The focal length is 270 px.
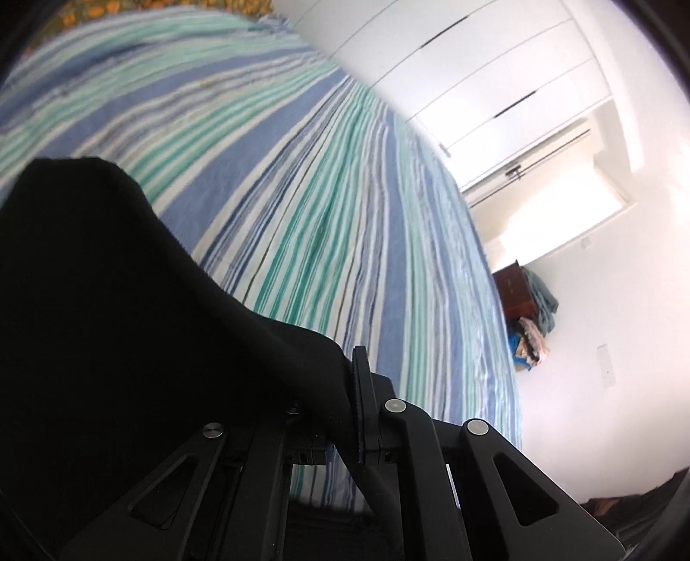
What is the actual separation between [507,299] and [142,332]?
215.9 cm

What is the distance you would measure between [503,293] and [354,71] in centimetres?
204.8

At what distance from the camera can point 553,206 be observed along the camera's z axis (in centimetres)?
222.3

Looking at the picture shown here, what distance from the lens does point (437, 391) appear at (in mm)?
407

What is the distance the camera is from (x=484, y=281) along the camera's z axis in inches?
35.00

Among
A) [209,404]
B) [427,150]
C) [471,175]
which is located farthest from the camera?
[471,175]

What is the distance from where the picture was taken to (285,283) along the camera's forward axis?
0.298 meters

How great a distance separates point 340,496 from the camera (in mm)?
213

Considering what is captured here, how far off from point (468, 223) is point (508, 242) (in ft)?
7.162

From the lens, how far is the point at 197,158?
0.868 feet

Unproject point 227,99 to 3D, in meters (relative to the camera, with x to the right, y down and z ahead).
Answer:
(-0.196, -0.315, 0.341)

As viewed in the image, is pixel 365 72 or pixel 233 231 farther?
pixel 365 72

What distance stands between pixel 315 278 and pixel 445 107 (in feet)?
6.706

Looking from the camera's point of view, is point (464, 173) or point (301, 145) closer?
point (301, 145)

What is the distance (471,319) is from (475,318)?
0.100ft

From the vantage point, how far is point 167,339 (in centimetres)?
10.3

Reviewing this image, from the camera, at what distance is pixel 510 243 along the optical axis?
2.730 m

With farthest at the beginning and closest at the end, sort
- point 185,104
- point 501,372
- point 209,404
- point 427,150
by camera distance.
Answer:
point 427,150
point 501,372
point 185,104
point 209,404

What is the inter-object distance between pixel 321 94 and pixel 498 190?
238.4 centimetres

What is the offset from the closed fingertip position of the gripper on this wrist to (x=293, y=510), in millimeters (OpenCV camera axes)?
(-43, 166, 39)

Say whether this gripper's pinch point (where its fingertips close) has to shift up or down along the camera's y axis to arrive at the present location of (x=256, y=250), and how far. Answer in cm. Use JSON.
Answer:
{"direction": "up", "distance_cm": 7.2}

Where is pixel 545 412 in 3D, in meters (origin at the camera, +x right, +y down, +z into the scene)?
(1.522, 0.957, 1.374)

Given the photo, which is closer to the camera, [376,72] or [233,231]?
[233,231]

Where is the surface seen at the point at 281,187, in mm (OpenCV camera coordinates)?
(-85, -137, 351)

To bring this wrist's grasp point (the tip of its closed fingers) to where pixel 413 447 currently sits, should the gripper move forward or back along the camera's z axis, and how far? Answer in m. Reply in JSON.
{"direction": "back", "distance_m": 0.077}

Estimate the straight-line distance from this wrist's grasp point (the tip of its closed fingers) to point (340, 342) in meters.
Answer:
0.189

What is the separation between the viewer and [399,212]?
583mm
